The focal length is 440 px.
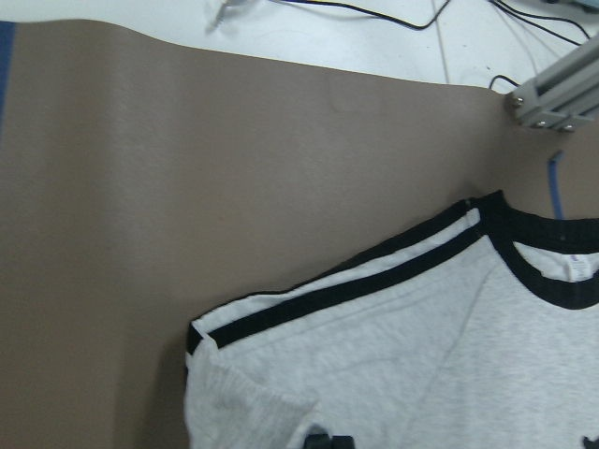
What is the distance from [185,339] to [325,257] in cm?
9.5

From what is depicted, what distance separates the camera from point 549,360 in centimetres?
30.9

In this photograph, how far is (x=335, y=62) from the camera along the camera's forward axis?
45.3 cm

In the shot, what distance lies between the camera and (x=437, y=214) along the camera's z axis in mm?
310

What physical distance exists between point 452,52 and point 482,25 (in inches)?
3.04

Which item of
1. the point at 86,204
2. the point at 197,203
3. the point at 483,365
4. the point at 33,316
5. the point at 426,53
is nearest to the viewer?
the point at 33,316

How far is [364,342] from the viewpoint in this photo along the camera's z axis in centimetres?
26.5

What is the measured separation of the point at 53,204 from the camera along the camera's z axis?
8.90 inches

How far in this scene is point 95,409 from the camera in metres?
0.208

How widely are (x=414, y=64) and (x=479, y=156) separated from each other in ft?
0.649

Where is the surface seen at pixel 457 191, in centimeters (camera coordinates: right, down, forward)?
(11.7, -2.7, 32.3)

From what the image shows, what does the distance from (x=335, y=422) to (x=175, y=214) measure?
0.148 meters

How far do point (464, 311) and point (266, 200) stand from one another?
0.154 meters

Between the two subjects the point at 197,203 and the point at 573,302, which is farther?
the point at 573,302

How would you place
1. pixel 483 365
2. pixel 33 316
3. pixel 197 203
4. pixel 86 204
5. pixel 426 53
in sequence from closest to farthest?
pixel 33 316
pixel 86 204
pixel 197 203
pixel 483 365
pixel 426 53

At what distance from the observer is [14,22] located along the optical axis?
245mm

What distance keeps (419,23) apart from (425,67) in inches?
2.41

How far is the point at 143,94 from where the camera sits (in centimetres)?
25.9

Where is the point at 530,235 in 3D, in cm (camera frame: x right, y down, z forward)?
(17.7, 0.6, 33.4)

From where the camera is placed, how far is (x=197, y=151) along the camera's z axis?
0.858 ft

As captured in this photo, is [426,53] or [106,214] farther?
[426,53]

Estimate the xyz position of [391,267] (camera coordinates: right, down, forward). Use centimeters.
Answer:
(6.0, 2.7, 28.3)

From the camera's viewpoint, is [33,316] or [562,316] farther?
[562,316]
